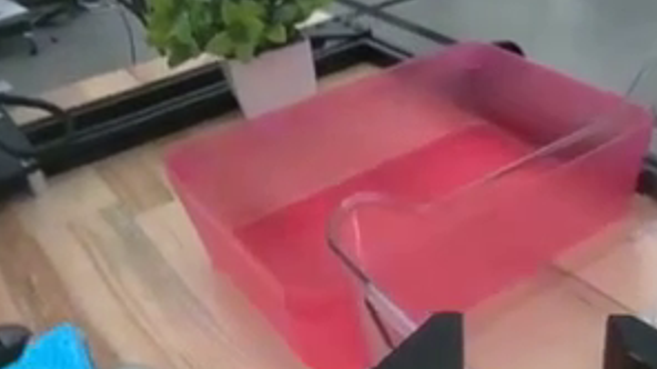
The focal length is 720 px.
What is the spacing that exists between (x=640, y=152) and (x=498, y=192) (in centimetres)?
12.7

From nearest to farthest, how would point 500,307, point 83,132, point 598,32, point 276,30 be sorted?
point 500,307 → point 276,30 → point 83,132 → point 598,32

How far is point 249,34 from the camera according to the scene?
539 mm

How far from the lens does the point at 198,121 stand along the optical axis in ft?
2.166

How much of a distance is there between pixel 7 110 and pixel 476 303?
41.9 centimetres

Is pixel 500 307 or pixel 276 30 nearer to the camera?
pixel 500 307

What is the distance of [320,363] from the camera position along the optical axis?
37.1 cm

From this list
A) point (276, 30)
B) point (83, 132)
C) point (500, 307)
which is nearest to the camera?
point (500, 307)

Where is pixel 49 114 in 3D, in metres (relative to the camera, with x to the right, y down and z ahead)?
(-0.225, -0.057, 0.655)

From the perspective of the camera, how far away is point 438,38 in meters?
3.185

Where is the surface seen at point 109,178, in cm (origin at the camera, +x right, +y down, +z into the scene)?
(-16.5, -0.3, 60.2)

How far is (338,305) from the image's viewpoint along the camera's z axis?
337mm

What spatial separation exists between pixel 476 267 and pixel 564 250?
77 mm

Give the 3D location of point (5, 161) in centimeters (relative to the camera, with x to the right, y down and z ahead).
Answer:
(-23.5, -1.6, 59.0)

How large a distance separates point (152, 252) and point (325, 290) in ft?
0.682

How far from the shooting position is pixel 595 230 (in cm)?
43.6

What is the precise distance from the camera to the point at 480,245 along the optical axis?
14.76 inches

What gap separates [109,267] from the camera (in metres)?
0.500

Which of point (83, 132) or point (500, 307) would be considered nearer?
point (500, 307)

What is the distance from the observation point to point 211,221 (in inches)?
16.09

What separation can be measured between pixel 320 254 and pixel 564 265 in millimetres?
156

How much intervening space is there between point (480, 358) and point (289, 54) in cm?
31.2
